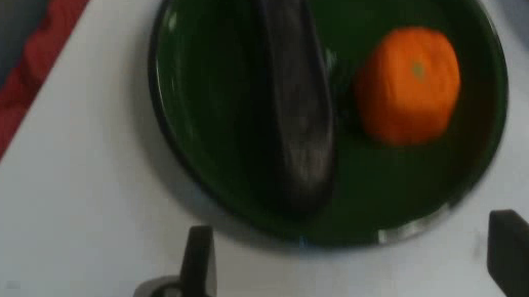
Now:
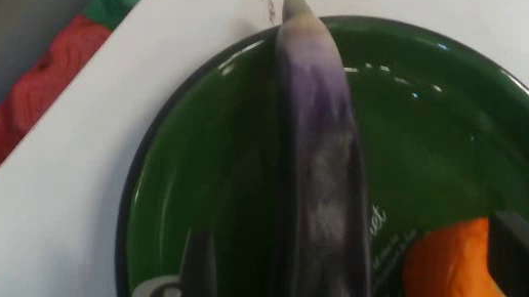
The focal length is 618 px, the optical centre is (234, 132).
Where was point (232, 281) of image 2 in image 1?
[235, 114]
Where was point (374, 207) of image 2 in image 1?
[326, 49]
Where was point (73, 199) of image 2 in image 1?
[110, 81]
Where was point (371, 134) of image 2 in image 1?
[317, 0]
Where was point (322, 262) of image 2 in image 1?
[294, 78]
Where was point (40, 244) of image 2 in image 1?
[94, 114]
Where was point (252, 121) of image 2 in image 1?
[228, 4]
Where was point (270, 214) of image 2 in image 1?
[254, 67]
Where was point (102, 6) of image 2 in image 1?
out of view
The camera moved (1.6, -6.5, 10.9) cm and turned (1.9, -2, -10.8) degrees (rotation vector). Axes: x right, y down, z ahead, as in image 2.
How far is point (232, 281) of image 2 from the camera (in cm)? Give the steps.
Same point in image 1: (235, 114)
Lens distortion: small
With the camera's turn undone = (235, 114) rotated by (-1.9, 2, 10.8) degrees = (258, 137)
Parallax in y = 137 - 281 = -144 px
Pixels from centre = 137 - 132 = 5 px
Depth = (focal length · move down - pixels from centre · move ahead) / parallax = (618 · (-6.5) - 5 · 10.9) / (-144) = (-4017 - 54.5) / (-144) = -4071.5 / (-144) = 28.3 cm
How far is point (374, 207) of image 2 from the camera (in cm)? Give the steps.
Same point in image 1: (326, 49)
Lens distortion: small
With the camera's turn undone = (326, 49) rotated by (-1.9, 2, 10.8) degrees = (360, 90)
Parallax in y = 90 - 207 = -117 px
Pixels from centre = 90 - 132 = -42 px
Depth = (focal length · move down - pixels from centre · move ahead) / parallax = (618 · (-6.5) - (-42) · 10.9) / (-117) = (-4017 - (-457.8)) / (-117) = -3559.2 / (-117) = 30.4 cm
